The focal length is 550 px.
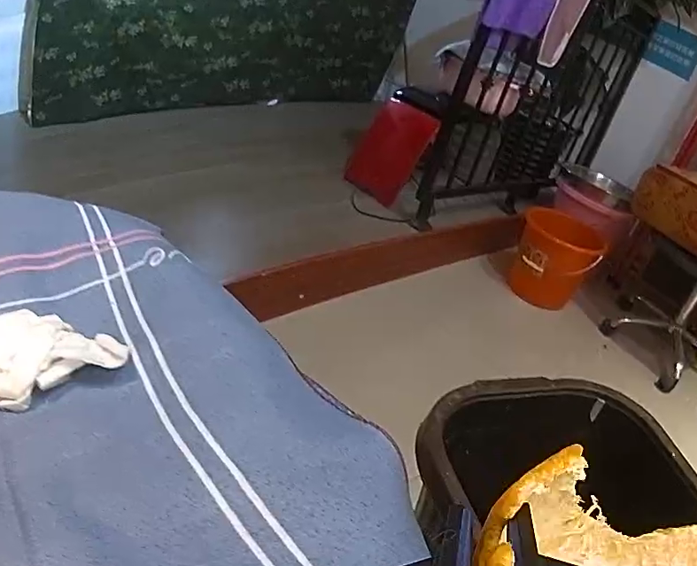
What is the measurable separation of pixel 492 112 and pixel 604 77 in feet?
2.644

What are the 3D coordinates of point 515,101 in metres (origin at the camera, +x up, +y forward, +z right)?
(0.591, 1.610, 0.491)

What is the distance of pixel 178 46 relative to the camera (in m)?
2.068

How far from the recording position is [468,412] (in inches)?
14.36

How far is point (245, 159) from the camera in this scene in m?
1.853

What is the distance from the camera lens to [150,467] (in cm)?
22.2

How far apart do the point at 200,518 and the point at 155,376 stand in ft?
0.321

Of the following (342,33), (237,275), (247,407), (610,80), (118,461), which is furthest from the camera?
(342,33)

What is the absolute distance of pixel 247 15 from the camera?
2179 millimetres

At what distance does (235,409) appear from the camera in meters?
0.259

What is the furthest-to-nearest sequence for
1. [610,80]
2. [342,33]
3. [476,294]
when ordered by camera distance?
[342,33]
[610,80]
[476,294]

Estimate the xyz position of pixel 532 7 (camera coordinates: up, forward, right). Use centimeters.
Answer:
(79.1, 132.7, 45.1)

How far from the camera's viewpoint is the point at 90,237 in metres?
0.371

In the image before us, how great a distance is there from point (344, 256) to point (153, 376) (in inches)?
46.45

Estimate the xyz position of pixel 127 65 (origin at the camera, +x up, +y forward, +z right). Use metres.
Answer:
(0.899, 1.972, -0.939)

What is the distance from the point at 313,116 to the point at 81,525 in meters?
2.393

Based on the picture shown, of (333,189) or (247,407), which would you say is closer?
(247,407)

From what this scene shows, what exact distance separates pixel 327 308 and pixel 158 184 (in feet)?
2.205

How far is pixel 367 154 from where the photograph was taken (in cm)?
178.0

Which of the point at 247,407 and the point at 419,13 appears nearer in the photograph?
the point at 247,407

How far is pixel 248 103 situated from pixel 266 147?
0.584 metres

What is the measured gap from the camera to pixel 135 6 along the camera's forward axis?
73.03 inches

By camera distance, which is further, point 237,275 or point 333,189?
point 333,189
